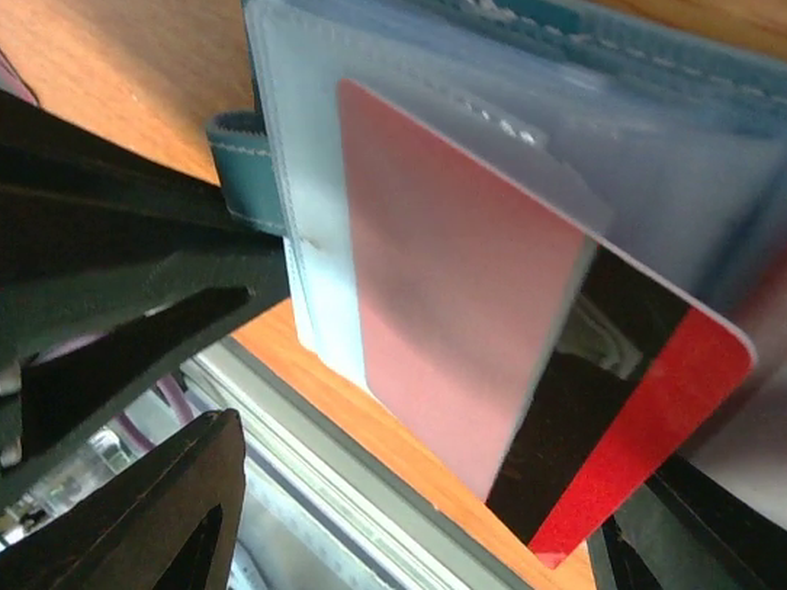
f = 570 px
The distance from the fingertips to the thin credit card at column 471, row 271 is 3.6 cm.
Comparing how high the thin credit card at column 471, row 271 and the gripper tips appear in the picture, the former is higher.
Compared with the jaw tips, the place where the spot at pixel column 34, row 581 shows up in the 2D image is lower.
